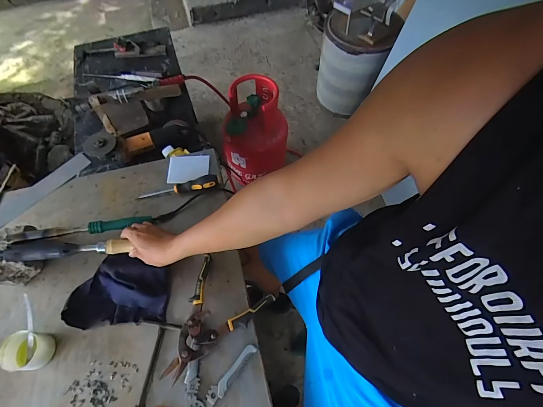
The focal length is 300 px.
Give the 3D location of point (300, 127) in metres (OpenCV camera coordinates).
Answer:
(0.179, -0.477, 1.888)

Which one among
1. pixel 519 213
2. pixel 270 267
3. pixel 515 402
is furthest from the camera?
pixel 270 267

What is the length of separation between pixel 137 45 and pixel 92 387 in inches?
47.25

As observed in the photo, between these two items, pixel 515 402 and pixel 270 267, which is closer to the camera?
pixel 515 402

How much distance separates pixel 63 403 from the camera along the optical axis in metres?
0.537

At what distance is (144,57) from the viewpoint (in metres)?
1.231

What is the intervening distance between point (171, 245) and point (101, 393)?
294 mm

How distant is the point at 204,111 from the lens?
186.0cm

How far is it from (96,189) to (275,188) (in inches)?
21.55

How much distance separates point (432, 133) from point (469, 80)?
4.3 centimetres

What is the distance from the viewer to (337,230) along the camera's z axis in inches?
24.45

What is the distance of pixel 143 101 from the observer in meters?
1.059

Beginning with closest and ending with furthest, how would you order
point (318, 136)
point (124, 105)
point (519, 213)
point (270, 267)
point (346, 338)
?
1. point (519, 213)
2. point (346, 338)
3. point (270, 267)
4. point (124, 105)
5. point (318, 136)

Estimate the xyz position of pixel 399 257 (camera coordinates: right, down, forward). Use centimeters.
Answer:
(15.4, 6.6, 36.3)

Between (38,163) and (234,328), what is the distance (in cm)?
154.3

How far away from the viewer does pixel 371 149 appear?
11.69 inches

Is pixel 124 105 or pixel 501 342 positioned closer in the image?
pixel 501 342

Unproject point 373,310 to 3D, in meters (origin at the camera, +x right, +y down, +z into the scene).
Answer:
(0.159, 0.167, 0.470)

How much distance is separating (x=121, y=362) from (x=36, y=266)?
27.2cm

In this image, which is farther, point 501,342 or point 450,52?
point 501,342

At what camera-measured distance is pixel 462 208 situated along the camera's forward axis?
0.251 metres

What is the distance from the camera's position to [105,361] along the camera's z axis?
570 mm

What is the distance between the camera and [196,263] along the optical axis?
25.19 inches
